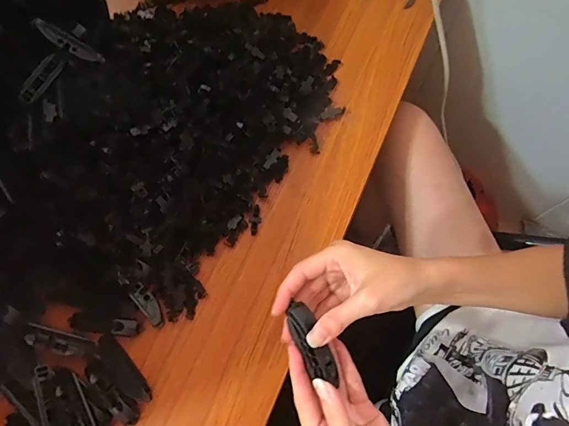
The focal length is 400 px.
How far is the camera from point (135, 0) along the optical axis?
581 mm

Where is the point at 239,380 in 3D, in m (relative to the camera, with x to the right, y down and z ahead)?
(-0.047, 0.172, 0.405)

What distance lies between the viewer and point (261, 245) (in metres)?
0.45

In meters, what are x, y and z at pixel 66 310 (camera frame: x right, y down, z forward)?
(-0.237, 0.106, 0.431)

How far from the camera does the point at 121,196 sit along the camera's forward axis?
0.42m

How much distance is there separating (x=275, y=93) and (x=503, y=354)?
350mm

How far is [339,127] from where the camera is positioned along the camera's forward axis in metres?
0.49

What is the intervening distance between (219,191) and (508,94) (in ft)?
1.89

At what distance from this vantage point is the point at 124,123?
0.43 meters

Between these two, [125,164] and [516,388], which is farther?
[125,164]

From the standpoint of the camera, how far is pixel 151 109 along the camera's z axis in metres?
0.43

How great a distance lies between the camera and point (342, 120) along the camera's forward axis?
49.1 centimetres

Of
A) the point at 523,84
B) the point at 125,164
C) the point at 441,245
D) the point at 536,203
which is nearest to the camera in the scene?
the point at 125,164

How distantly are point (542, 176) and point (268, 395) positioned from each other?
2.545 ft

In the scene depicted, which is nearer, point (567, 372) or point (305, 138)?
point (567, 372)

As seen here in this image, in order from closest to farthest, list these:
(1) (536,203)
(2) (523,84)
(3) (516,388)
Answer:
(3) (516,388)
(2) (523,84)
(1) (536,203)

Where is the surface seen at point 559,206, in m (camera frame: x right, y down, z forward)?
(0.620, -0.014, 0.892)

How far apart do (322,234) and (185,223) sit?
15.2 centimetres

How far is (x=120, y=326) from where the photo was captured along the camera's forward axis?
41.2cm

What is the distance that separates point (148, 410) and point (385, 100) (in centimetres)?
44.8

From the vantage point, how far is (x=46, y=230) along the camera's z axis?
1.401ft

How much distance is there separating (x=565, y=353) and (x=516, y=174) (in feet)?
2.24
